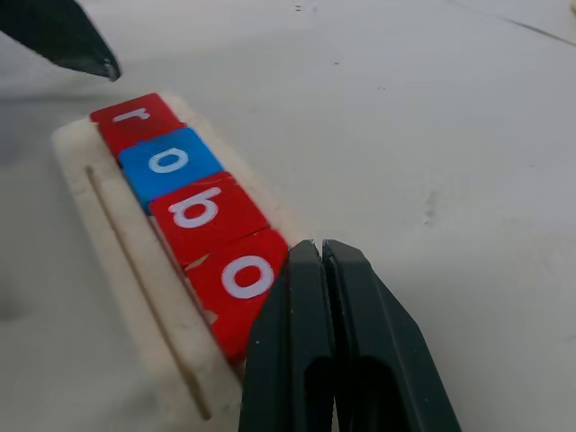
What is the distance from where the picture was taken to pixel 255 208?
0.385ft

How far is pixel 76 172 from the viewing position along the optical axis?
0.140 metres

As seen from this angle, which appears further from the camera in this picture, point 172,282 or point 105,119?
point 105,119

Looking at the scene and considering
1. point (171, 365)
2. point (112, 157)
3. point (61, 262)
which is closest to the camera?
point (171, 365)

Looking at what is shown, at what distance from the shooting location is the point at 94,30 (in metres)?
0.105

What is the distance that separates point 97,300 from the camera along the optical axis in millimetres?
107

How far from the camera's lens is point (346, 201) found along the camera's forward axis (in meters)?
0.133

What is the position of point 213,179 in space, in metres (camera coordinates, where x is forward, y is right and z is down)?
(0.126, -0.025, -0.013)

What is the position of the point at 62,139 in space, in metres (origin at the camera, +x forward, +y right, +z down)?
(0.153, -0.097, -0.033)

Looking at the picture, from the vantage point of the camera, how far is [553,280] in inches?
4.34

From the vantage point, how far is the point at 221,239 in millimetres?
110

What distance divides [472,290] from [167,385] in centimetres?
9.1

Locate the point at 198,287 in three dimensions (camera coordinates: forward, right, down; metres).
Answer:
(0.099, -0.024, 0.020)

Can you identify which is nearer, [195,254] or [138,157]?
[195,254]

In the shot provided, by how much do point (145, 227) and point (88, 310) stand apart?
31 millimetres

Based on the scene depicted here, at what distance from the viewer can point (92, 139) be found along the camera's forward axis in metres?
0.151

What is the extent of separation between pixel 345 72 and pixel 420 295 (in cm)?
13.5

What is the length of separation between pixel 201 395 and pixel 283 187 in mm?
77

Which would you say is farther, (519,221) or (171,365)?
(519,221)

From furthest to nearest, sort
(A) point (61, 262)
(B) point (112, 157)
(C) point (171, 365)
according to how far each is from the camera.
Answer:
(B) point (112, 157)
(A) point (61, 262)
(C) point (171, 365)

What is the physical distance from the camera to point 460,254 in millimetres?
117
